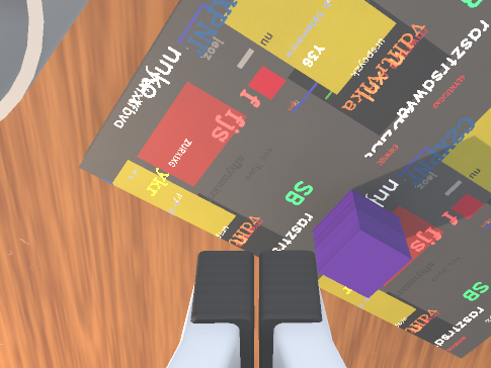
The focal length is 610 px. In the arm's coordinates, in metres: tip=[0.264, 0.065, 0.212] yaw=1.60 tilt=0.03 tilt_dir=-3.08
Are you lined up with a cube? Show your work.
Cube: pixel (360, 245)
Going straight down, the gripper lands at: (257, 25)
Gap right in the picture ≈ 0.045 m
Gap up in the picture ≈ -0.085 m
Picture right, in the arm's axes = (cos(yaw), sin(yaw)) = (cos(1.60), sin(1.60)) = (-0.029, 1.000)
Picture up, in the arm's axes = (-sin(yaw), cos(yaw)) = (-1.000, -0.029)
Move = gap right × picture right + gap up × picture up = 0.045 × (-0.029, 1.000) + (-0.085) × (-1.000, -0.029) = (0.084, 0.047) m
New position = tip + move = (0.264, 0.065) + (0.084, 0.047) = (0.348, 0.112) m
Distance to move = √(0.084² + 0.047²) = 0.096 m
Lined up (within 0.02 m)? 0.096 ≥ 0.02, so no
